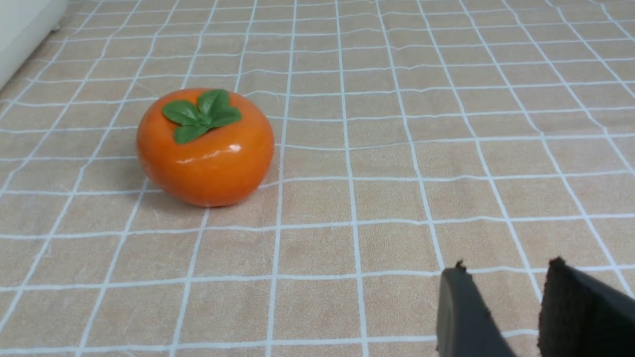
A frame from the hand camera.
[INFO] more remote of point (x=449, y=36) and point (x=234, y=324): point (x=449, y=36)
